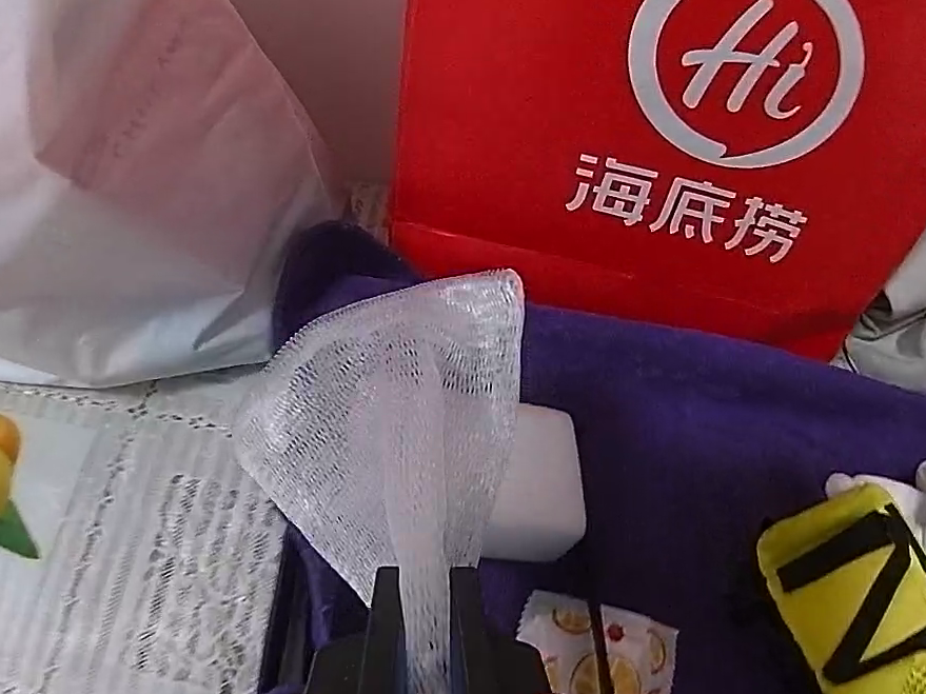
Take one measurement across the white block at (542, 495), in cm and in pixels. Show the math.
Real size ≈ 5.5 cm
Edge pixels: (526, 562), (563, 413)
Apparent size = √((563 − 526)² + (562 − 413)²) = 154 px
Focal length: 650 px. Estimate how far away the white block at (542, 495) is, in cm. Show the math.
Distance = focal length × real size ÷ apparent size = 650 × 5.5 ÷ 154 = 23.2 cm
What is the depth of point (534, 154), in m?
0.215
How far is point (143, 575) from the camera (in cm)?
21.1
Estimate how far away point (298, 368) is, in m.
0.138
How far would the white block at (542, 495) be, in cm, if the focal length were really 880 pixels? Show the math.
Distance = focal length × real size ÷ apparent size = 880 × 5.5 ÷ 154 = 31.4 cm
